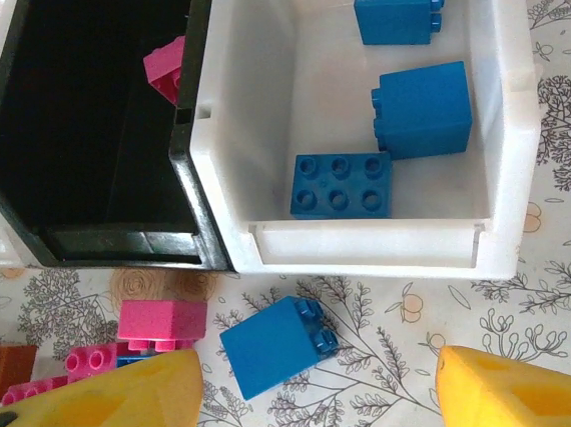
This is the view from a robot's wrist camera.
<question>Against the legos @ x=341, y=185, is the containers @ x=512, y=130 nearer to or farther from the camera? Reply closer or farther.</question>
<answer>closer</answer>
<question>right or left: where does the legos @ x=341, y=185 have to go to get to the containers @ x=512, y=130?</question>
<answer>right</answer>
